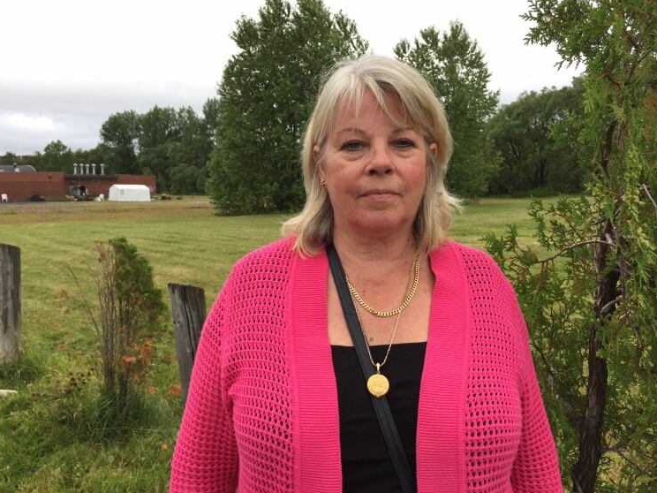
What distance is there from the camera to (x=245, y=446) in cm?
170

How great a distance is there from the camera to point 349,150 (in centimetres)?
176

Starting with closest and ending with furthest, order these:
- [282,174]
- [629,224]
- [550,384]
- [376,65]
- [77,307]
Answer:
[629,224] < [376,65] < [550,384] < [77,307] < [282,174]

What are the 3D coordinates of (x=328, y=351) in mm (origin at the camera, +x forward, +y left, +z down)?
(1683, 1, 335)

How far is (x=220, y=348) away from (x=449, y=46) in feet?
124

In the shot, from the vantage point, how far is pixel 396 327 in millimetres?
1787

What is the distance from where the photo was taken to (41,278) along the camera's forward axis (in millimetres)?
11373

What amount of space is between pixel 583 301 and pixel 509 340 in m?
0.42

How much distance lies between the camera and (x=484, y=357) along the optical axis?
5.59ft

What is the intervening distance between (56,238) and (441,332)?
19.6 m

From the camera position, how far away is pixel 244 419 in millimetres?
1690

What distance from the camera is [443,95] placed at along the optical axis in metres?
34.8

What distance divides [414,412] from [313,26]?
34.3 m

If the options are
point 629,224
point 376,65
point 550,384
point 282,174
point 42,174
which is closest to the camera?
point 629,224

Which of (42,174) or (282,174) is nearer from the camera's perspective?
(282,174)

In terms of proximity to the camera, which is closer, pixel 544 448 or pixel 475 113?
pixel 544 448

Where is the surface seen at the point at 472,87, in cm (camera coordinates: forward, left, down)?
(3566, -986, -1089)

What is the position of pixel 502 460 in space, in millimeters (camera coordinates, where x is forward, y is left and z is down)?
(1654, -549, 674)

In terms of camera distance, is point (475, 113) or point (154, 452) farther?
point (475, 113)

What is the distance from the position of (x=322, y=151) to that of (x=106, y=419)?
3594 mm

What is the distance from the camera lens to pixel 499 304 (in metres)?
1.84

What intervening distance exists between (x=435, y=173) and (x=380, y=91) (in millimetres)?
467

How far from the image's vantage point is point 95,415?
441 cm
